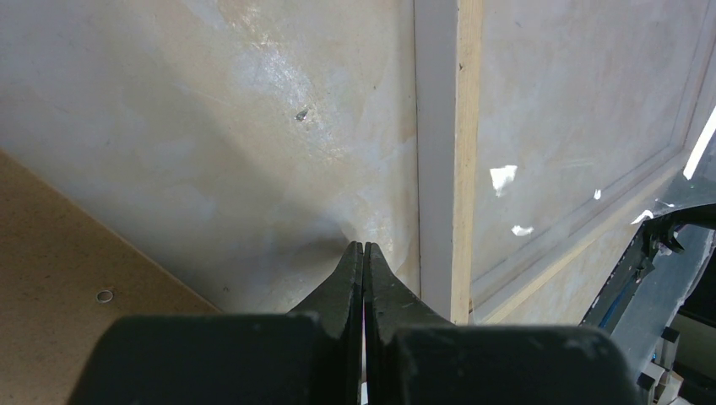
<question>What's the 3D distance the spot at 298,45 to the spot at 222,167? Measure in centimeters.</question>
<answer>About 4.5 cm.</answer>
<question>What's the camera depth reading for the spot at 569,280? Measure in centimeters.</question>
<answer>About 34.2 cm.</answer>
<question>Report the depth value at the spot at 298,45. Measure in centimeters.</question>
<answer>About 11.5 cm.</answer>
